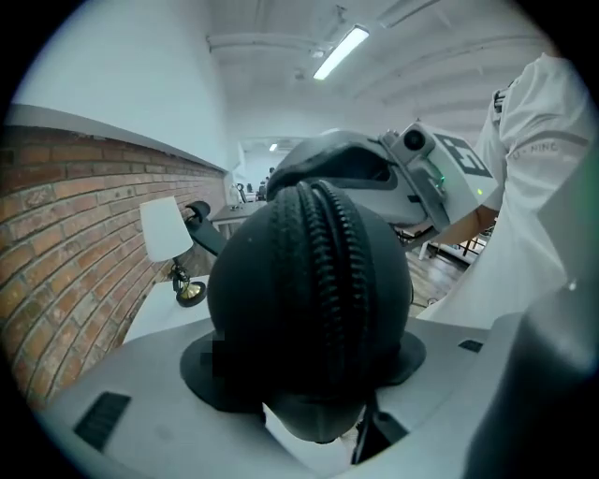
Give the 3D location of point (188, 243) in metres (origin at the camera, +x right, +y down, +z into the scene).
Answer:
(-0.373, 0.016, 0.391)

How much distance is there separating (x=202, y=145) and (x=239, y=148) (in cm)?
167.6

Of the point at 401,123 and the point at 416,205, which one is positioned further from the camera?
the point at 401,123

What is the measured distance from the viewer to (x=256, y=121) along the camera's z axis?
2.271 meters

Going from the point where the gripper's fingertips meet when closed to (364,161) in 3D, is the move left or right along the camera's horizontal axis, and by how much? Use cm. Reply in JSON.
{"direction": "right", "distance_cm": 4.1}

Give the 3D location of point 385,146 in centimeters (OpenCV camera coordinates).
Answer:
(7.4, -8.4, 10.4)

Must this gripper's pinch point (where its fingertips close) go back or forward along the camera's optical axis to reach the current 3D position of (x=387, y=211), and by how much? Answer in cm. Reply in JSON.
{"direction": "back", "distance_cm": 3.8}

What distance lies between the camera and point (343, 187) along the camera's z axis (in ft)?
0.244

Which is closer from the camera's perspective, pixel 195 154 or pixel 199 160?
pixel 195 154

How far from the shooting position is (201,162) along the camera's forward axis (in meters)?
1.169

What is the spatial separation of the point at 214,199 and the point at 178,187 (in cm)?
104.9

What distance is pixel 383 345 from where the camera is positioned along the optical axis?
66 mm

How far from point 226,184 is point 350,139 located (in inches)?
120.30

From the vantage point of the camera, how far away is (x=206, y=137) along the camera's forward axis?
1.115 m

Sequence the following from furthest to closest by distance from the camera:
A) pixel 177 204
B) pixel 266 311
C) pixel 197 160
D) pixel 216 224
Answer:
pixel 216 224 → pixel 197 160 → pixel 177 204 → pixel 266 311

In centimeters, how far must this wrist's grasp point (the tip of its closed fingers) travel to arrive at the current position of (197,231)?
110.3

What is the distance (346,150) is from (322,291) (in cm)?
9.2

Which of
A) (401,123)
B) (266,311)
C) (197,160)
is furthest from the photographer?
(401,123)

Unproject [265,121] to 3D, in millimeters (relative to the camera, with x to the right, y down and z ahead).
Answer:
(-750, -2373, 2317)

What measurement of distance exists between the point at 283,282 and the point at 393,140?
14.9 centimetres

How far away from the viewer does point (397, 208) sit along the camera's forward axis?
7.7 centimetres

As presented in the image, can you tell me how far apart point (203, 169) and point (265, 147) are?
10.775ft

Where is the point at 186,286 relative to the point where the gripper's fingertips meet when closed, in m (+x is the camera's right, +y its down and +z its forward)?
(-0.436, 0.124, 0.314)

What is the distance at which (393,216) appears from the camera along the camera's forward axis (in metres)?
0.073

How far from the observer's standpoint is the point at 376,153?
0.094 metres

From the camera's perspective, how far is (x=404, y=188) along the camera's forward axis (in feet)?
0.286

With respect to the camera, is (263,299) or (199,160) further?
(199,160)
